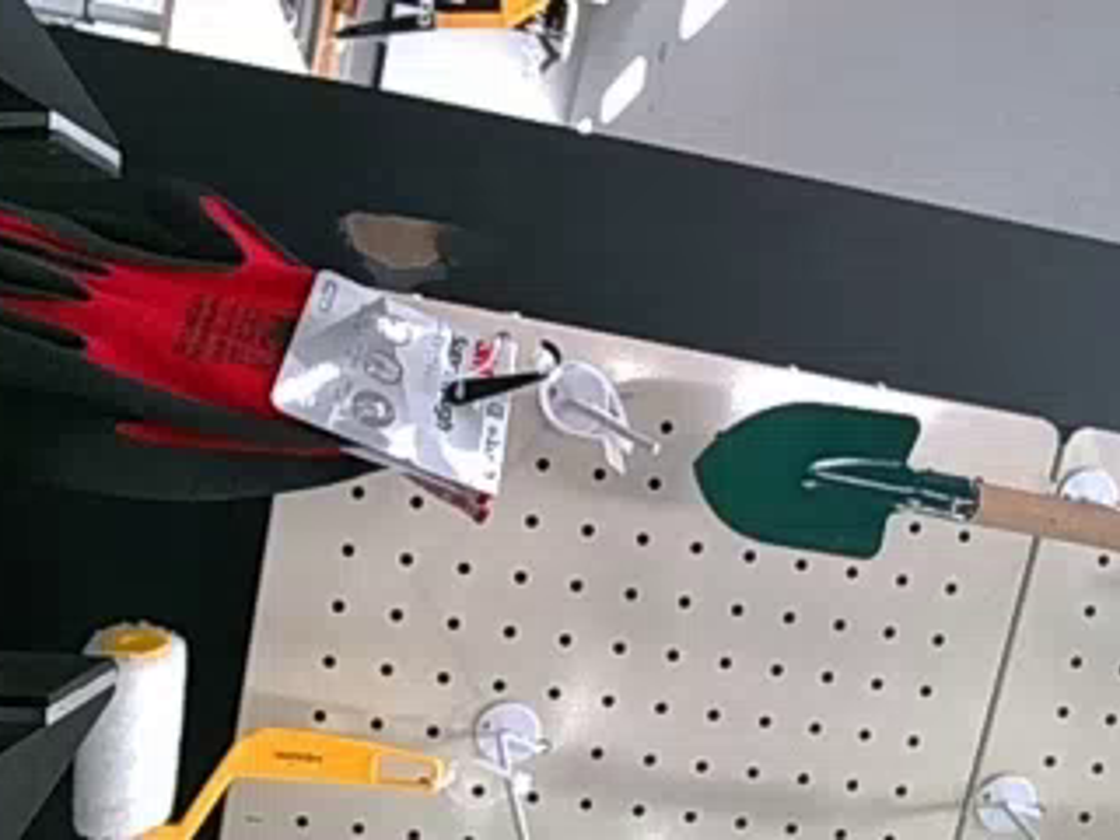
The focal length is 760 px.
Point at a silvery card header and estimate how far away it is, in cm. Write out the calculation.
Pixel: (397, 386)
Endpoints: (295, 342), (504, 423)
Size in the image = √((504 - 295)² + (423 - 342)²) = 224 px
Physical size ≈ 8.2 cm
Depth = focal length · physical size / size in the image = 760 · 8.2 / 224 = 27.8 cm
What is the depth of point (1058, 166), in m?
1.61
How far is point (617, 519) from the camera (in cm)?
38.2
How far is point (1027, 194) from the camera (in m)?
1.61
